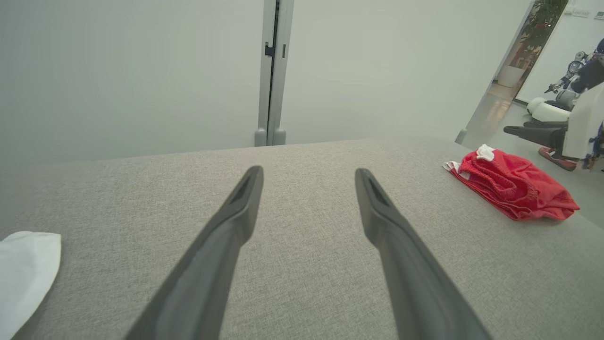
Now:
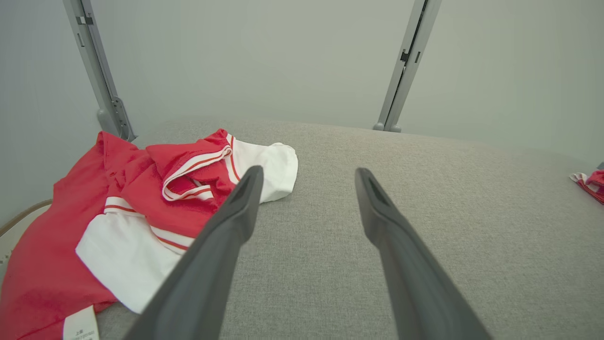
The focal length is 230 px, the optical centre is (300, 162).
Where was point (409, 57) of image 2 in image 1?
[275, 51]
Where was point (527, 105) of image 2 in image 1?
[395, 91]
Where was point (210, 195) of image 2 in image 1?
out of view
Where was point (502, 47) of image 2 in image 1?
[365, 37]
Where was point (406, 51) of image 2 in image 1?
[269, 44]
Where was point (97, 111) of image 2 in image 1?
out of view
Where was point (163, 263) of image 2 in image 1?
out of view
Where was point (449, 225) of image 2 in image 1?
[319, 306]
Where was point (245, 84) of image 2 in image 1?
[55, 104]
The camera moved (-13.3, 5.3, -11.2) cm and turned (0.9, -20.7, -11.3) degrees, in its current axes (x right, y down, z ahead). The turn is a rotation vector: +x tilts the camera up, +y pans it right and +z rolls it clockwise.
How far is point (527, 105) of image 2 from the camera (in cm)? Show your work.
Same point in image 1: (395, 91)
Lens distortion: too large to triangulate
Depth ≈ 80.7 cm
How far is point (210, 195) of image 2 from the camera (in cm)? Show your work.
Same point in image 1: out of view, so can't triangulate
Depth ≈ 24.7 cm
